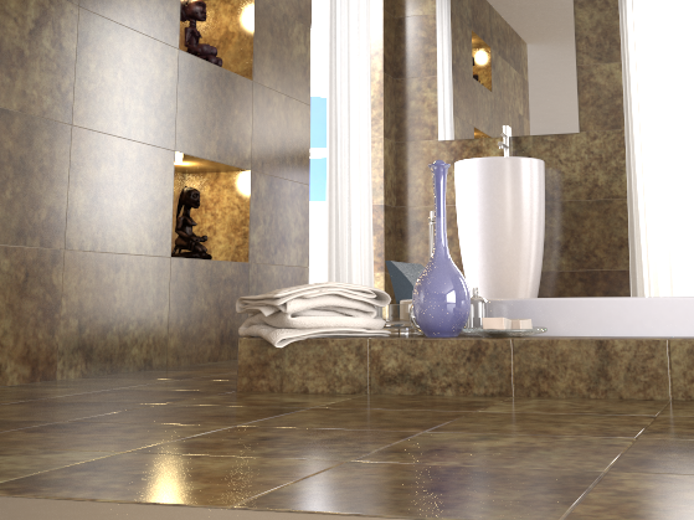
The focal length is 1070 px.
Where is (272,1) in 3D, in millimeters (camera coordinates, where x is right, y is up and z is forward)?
(-317, 1077, 4419)

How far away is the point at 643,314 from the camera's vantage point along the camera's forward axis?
244 cm

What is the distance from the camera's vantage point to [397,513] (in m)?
1.11

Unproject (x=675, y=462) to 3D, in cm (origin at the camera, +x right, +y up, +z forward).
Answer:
(42, -25, 142)

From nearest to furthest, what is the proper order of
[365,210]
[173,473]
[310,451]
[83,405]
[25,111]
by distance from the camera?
1. [173,473]
2. [310,451]
3. [83,405]
4. [25,111]
5. [365,210]

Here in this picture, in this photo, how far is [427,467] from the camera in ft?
4.62

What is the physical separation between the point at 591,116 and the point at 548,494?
4570mm

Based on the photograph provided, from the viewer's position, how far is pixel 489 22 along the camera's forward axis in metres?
5.74

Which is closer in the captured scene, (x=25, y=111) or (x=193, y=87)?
(x=25, y=111)

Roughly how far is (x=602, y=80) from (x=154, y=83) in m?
2.81

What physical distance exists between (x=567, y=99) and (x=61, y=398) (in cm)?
373

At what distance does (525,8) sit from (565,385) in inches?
146

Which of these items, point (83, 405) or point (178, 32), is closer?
point (83, 405)

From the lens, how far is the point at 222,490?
1.26 m

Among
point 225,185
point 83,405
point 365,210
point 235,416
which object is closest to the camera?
point 235,416

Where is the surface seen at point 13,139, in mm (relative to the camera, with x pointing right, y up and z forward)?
(-890, 324, 2896)

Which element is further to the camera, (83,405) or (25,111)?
(25,111)

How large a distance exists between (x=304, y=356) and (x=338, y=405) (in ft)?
1.12

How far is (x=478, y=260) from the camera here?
5313 mm

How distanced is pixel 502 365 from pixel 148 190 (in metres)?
1.55

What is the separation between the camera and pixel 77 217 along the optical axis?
10.4 ft

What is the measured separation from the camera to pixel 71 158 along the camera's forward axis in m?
3.14

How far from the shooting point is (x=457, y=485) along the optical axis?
4.15ft
